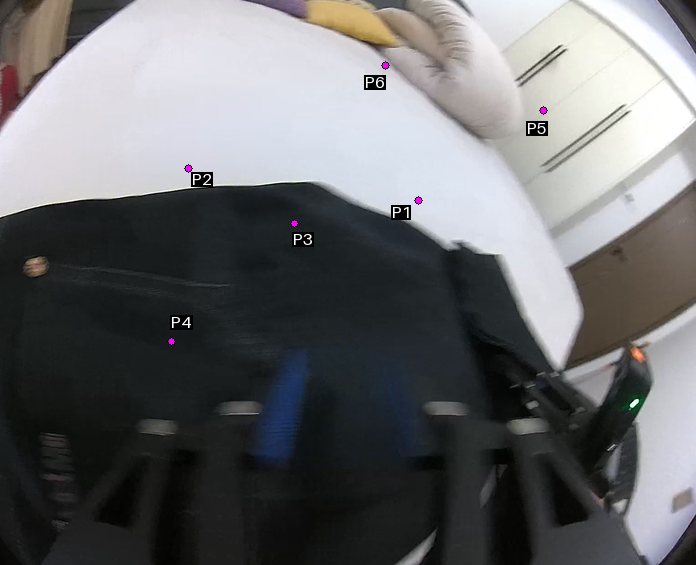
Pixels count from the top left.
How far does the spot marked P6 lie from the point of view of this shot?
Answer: That's 85.5 centimetres.
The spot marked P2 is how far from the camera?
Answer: Depth: 18.2 centimetres.
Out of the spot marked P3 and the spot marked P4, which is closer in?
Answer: Pretty sure it's the spot marked P4.
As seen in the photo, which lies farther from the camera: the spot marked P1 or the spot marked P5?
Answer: the spot marked P5
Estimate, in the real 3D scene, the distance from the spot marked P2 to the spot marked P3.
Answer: I'd say 9.8 centimetres.
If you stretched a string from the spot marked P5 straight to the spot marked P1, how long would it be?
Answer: My estimate is 223.7 centimetres.
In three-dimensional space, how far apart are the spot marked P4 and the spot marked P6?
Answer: Around 116.7 centimetres.
